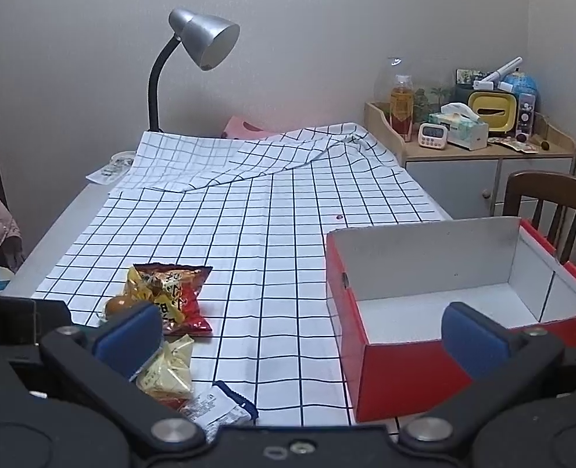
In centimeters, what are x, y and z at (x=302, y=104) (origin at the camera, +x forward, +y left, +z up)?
(129.7, -4.3, 39.8)

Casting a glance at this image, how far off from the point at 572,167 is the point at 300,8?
0.968 m

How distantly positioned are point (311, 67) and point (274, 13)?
0.670 feet

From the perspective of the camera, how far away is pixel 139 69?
118.9 cm

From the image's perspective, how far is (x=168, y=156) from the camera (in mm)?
1094

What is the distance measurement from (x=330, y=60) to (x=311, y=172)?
1.440ft

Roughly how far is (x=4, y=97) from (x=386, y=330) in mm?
1362

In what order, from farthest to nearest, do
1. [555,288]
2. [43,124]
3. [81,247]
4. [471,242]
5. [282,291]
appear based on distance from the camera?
[43,124]
[81,247]
[282,291]
[471,242]
[555,288]

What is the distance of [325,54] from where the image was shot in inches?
48.46

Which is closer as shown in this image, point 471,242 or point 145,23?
point 471,242

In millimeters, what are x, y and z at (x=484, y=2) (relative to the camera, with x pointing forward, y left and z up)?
(1182, -652, 764)

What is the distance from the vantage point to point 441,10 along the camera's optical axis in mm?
1192

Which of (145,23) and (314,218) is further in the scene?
(145,23)

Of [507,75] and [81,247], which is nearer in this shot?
[81,247]

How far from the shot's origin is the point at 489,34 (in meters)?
1.232

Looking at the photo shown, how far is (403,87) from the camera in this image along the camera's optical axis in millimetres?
1100

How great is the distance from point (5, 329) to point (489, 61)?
151.9 centimetres

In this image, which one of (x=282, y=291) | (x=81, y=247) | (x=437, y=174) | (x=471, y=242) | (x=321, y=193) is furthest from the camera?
(x=437, y=174)

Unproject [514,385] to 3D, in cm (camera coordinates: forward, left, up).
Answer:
(6.7, -4.0, -2.8)

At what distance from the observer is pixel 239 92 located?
4.139 feet

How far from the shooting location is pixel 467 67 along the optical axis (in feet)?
4.192

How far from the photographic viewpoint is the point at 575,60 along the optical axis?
102.6 cm

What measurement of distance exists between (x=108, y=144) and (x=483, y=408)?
4.574 feet
